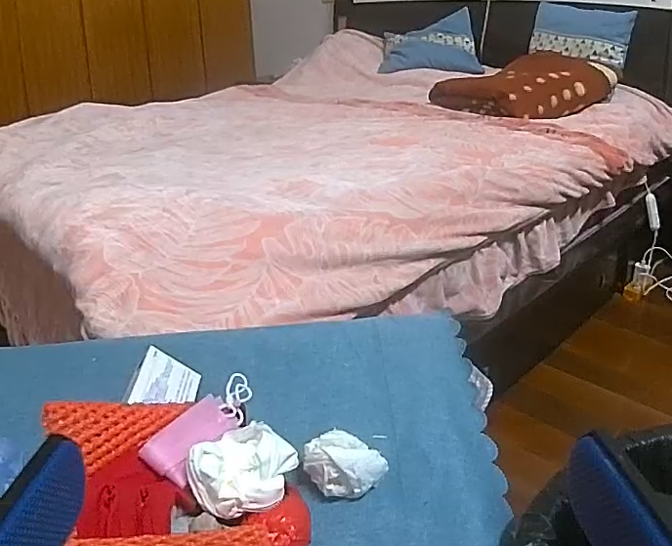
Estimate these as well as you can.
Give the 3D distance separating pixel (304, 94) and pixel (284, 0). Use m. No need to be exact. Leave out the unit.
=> 1.4
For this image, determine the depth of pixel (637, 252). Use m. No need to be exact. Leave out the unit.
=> 1.7
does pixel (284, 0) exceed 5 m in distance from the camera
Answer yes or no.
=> no
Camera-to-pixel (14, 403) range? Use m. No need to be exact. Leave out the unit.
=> 0.5
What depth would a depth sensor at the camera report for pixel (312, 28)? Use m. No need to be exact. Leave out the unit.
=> 3.2
